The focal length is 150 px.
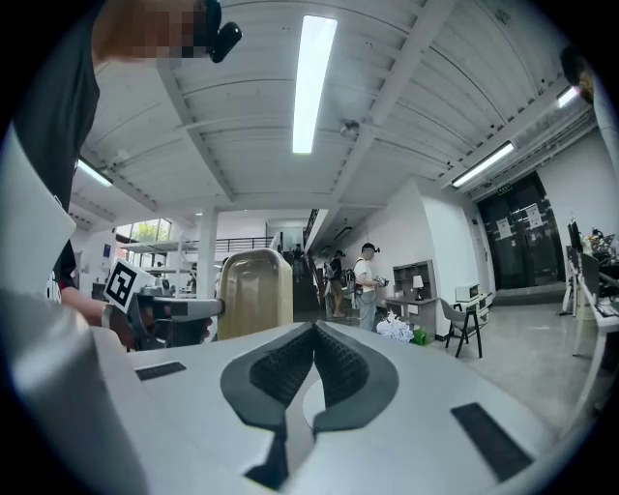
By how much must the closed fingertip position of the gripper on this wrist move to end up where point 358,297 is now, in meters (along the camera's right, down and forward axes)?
(0.792, 0.798, 2.238)

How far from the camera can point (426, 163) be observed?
7.215ft

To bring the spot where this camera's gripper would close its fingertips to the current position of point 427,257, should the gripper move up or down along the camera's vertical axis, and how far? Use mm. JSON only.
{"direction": "down", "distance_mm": 137}

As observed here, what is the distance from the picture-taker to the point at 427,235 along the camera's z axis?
2.237 metres

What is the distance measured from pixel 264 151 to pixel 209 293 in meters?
2.666

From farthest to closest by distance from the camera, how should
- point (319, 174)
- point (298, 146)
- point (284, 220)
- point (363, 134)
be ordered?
point (284, 220) > point (319, 174) > point (363, 134) > point (298, 146)

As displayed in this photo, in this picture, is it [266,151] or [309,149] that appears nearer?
[309,149]

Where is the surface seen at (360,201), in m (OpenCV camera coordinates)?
(1.207, -1.137, 3.469)

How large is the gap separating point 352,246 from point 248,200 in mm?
4049

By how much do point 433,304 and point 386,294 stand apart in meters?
1.536

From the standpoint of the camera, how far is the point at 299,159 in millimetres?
2174

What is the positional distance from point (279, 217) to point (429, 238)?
4.479m

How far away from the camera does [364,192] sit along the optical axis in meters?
3.232

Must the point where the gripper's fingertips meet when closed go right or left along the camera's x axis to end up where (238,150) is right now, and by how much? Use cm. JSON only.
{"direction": "left", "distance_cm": 109.5}

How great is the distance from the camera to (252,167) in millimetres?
2235

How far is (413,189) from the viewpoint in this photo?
2523mm

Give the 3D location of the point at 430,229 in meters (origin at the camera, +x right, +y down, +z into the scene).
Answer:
(2.116, -0.311, 2.181)

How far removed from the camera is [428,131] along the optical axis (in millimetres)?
1511

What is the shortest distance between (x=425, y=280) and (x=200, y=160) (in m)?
4.050

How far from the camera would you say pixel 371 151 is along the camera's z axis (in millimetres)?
2046

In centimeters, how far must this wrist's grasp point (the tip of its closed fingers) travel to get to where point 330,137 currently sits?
235.7

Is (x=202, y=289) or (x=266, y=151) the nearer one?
(x=266, y=151)

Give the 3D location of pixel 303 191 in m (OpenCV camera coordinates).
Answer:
(-0.191, -1.215, 3.101)

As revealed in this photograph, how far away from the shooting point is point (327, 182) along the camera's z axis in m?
2.837

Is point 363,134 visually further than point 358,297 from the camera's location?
No

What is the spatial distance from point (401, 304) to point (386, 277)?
1.234m

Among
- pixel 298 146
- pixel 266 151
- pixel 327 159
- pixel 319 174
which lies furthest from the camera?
pixel 319 174
